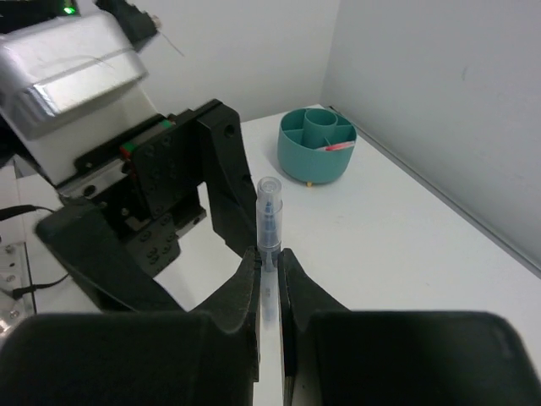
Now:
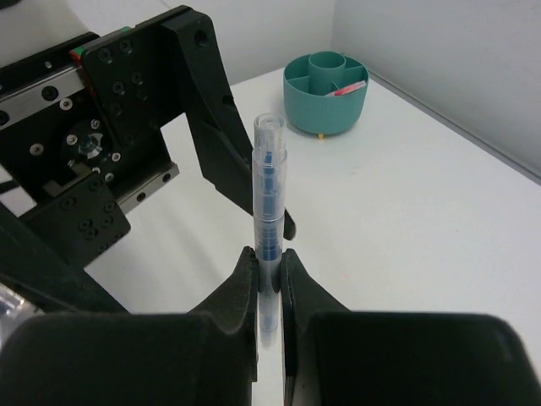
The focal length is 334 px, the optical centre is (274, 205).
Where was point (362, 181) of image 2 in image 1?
[345, 230]
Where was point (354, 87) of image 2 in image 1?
[344, 145]
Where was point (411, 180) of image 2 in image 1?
[389, 233]
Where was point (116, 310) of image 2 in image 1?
moved
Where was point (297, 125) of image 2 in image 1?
[288, 172]
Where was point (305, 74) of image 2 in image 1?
[300, 127]
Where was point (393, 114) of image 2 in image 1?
[375, 169]
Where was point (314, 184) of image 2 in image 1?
[302, 230]
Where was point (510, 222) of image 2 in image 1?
[475, 278]
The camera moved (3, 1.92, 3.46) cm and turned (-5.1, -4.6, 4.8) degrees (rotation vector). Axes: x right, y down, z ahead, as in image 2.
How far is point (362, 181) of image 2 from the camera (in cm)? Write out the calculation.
In image 1: (345, 230)
Lens distortion: small
With the camera's turn undone = (345, 230) rotated by (5.1, 4.6, -4.8) degrees = (374, 193)
Parallax in x = 374 − 362 = 12 px
Pixels from centre = 374 − 274 = 100 px
Depth = (focal length × move right − pixels from centre × move ahead) / parallax = (334 × 3 − 100 × 3.46) / 12 = (1002 − 346) / 12 = 656 / 12 = 54.7 cm
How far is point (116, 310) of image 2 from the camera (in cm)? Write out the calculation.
In image 1: it moved, so can't triangulate
Estimated depth ≈ 13.7 cm
